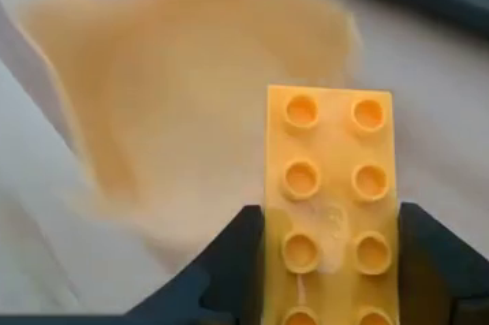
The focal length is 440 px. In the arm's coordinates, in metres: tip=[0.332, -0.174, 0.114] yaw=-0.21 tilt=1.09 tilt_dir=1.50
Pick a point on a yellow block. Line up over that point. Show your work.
Yellow block: pixel (331, 224)
Spot straight below the gripper: (312, 228)
Gap right in the picture ≈ 0.005 m
Gap up in the picture ≈ -0.006 m
Picture right, in the arm's axes = (cos(yaw), sin(yaw)) = (cos(-0.21), sin(-0.21)) = (0.978, -0.208)
Picture up, in the arm's axes = (-sin(yaw), cos(yaw)) = (0.208, 0.978)
Move = gap right · picture right + gap up · picture up = 0.005 · (0.978, -0.208) + (-0.006) · (0.208, 0.978) = (0.004, -0.007) m
Goal = tip + move = (0.332, -0.174) + (0.004, -0.007) = (0.336, -0.181) m
Length of the move = √(0.004² + (-0.007)²) = 0.008 m
Already lined up (within 0.02 m)? 0.008 < 0.02, so yes
